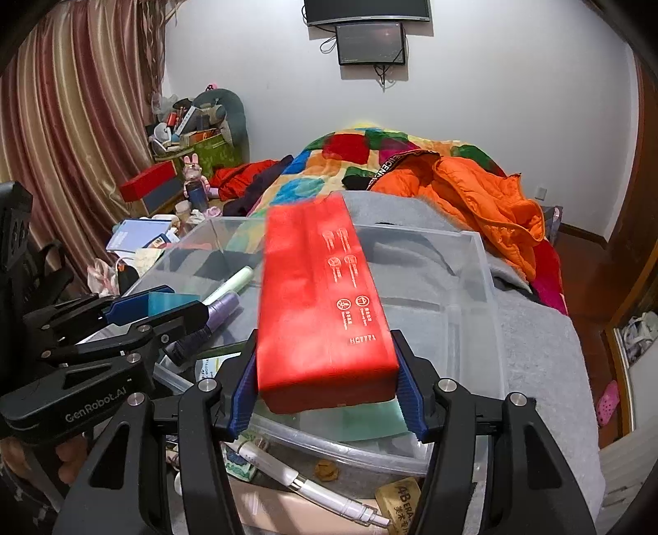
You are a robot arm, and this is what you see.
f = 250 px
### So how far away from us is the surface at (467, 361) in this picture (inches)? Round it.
Somewhere near 5 in.

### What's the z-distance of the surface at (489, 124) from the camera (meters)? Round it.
Close to 1.14 m.

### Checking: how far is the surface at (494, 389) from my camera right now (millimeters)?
Roughly 84 mm.

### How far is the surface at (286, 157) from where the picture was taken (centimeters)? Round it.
Its depth is about 107 cm.

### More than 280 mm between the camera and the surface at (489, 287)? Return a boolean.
false

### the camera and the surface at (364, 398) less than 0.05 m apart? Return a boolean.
false

